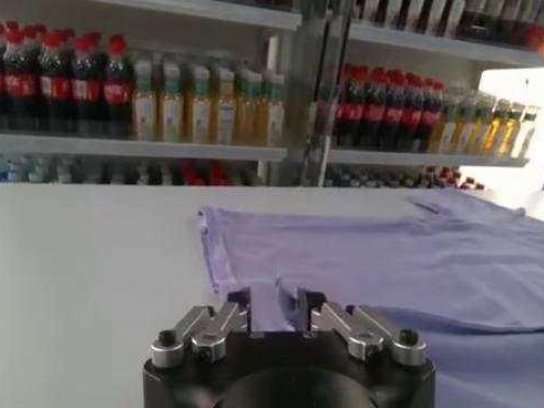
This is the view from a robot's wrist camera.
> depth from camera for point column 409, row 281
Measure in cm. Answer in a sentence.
Point column 409, row 281 sits about 36.1 cm away.
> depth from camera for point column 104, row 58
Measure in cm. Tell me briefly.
Estimated at 88.1 cm.
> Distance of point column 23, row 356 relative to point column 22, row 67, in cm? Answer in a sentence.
The distance is about 84.1 cm.
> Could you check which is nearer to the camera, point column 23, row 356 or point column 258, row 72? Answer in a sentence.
Point column 23, row 356 sits closer.
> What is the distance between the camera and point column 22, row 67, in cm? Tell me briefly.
Around 81.3 cm.
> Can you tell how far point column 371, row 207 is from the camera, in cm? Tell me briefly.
Approximately 52.9 cm.
